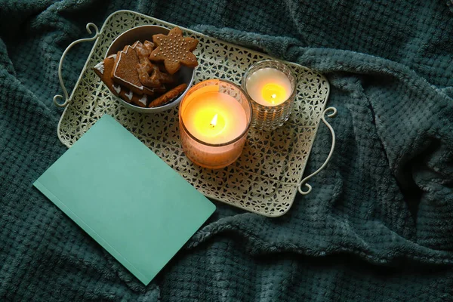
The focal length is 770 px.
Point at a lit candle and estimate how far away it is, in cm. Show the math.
Location: (214, 123)
Opposite edges: (209, 167), (219, 80)
Apparent size = sqrt((219 - 209)^2 + (167 - 80)^2) = 88 px
Actual size ≈ 12.0 cm
Distance = focal length * actual size / apparent size = 770 * 12.0 / 88 = 105.0 cm
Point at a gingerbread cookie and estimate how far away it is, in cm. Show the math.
Location: (115, 87)
Opposite edges: (97, 63), (141, 106)
Apparent size = sqrt((141 - 97)^2 + (106 - 63)^2) = 62 px
Actual size ≈ 8.3 cm
Distance = focal length * actual size / apparent size = 770 * 8.3 / 62 = 103.1 cm
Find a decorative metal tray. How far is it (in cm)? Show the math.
Location: (160, 130)
Opposite edges: (60, 67), (323, 164)
Apparent size = sqrt((323 - 60)^2 + (164 - 67)^2) = 280 px
Actual size ≈ 39.7 cm
Distance = focal length * actual size / apparent size = 770 * 39.7 / 280 = 109.2 cm
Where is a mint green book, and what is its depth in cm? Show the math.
Location: (125, 198)
Opposite edges: (66, 151), (184, 243)
Apparent size = sqrt((184 - 66)^2 + (243 - 151)^2) = 150 px
Actual size ≈ 20.5 cm
Distance = focal length * actual size / apparent size = 770 * 20.5 / 150 = 105.2 cm
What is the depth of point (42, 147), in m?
1.085
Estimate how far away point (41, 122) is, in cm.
108.7
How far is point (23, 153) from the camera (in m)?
1.080
